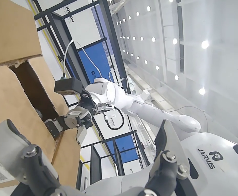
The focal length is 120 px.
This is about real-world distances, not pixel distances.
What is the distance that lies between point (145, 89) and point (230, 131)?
3.54 m

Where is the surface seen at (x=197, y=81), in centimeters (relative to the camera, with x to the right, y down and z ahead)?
(281.5, -59.0, 484.7)

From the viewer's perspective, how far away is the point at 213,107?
189.51 inches

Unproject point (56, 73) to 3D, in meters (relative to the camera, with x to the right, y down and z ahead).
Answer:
(-1.296, -0.527, 2.514)

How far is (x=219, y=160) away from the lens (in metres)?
0.35

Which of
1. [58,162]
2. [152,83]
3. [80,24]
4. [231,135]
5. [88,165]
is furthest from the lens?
[152,83]

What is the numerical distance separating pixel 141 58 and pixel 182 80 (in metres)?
2.33

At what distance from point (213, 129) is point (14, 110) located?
5.70 m

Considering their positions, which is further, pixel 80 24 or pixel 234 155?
pixel 80 24

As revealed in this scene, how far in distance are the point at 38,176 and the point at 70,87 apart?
9.53 inches

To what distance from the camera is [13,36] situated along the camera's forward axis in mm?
252

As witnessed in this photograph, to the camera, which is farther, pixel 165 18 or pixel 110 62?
pixel 165 18

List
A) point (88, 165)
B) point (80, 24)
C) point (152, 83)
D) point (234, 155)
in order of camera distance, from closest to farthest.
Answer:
point (234, 155) → point (88, 165) → point (80, 24) → point (152, 83)

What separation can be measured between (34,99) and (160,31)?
5633 mm

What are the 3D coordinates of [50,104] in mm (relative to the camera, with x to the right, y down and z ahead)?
(-211, 18, 362)

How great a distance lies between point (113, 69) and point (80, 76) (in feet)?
7.72

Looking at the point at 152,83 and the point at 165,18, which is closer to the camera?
the point at 165,18

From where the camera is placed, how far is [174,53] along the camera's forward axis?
510.0cm

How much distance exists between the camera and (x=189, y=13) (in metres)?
4.39

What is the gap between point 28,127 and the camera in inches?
9.02

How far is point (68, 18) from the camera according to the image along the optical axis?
102.14 inches

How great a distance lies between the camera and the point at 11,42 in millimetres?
240

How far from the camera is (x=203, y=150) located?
1.281ft
